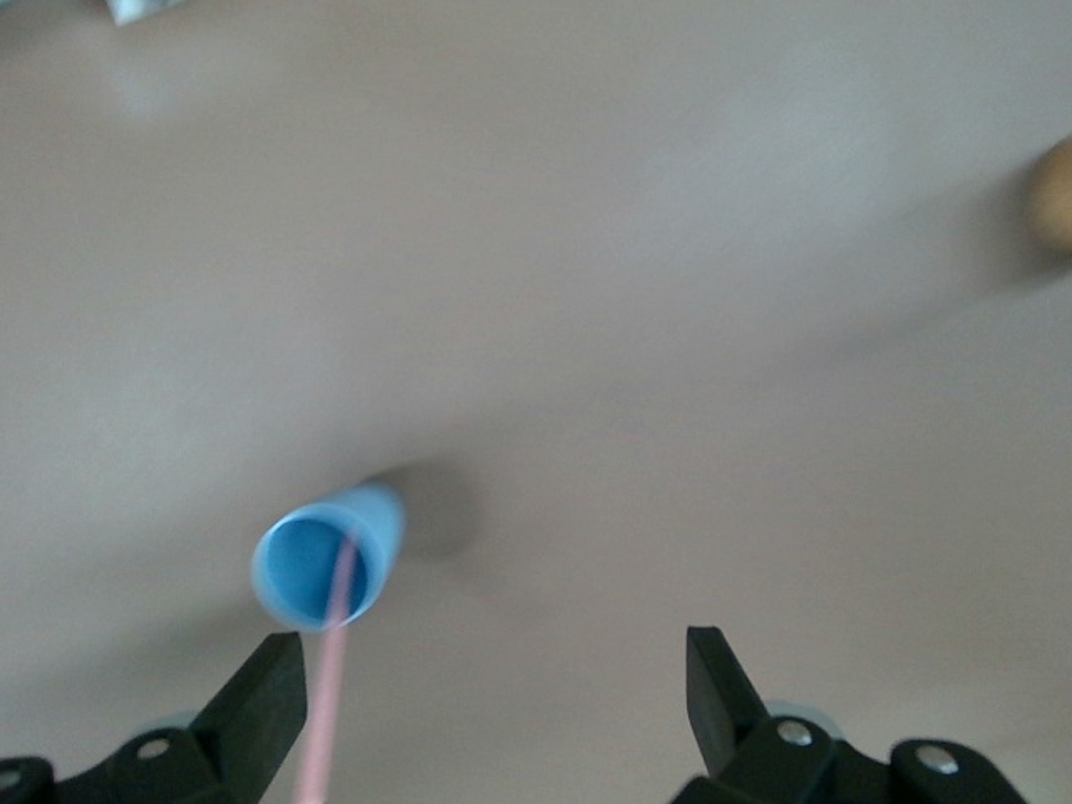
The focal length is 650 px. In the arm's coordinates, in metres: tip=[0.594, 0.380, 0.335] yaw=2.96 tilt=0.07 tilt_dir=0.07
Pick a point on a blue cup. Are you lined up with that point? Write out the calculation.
Blue cup: at (327, 556)
Spot straight below the gripper: (552, 424)
Offset right in the picture ~ -0.172 m
Offset up in the picture ~ -0.099 m
Picture right, in the arm's axes = (cos(yaw), sin(yaw)) = (cos(2.96), sin(2.96)) = (-0.984, 0.181)
Picture up, in the arm's axes = (-sin(yaw), cos(yaw)) = (-0.181, -0.984)
Move = offset right * picture right + offset up * picture up = -0.172 * (-0.984, 0.181) + (-0.099) * (-0.181, -0.984) = (0.187, 0.066) m
New position = tip + move = (0.594, 0.380) + (0.187, 0.066) = (0.781, 0.446) m
Length of the move = sqrt(0.187**2 + 0.066**2) = 0.198 m
Lined up (within 0.02 m)? 0.198 >= 0.02, so no
